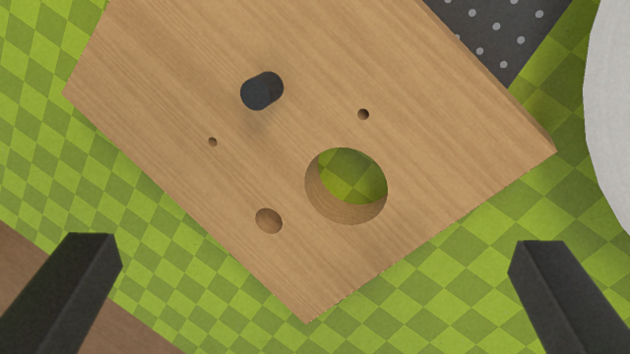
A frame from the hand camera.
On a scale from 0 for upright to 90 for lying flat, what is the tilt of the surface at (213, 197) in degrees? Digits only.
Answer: 90
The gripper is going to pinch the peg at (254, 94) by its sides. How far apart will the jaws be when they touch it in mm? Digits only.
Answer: 12
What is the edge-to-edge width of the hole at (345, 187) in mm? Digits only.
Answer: 35
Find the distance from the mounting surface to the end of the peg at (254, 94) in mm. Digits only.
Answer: 14
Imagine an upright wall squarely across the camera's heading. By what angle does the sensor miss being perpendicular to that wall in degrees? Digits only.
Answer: 30
